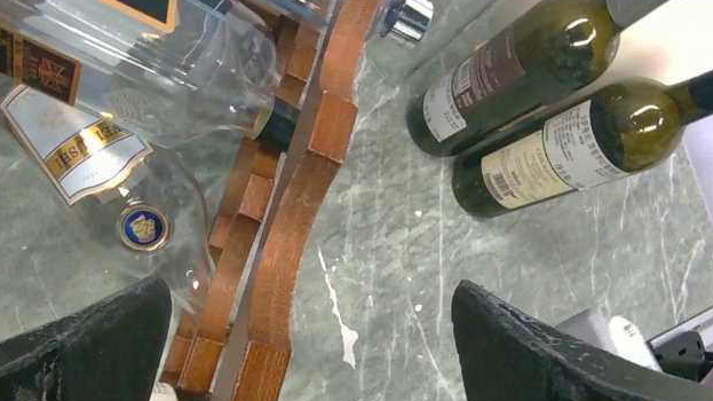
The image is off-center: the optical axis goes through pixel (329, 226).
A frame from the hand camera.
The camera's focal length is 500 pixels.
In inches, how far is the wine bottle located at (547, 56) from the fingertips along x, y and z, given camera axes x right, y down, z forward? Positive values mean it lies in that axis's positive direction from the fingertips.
(6.5, -5.6, 8.2)
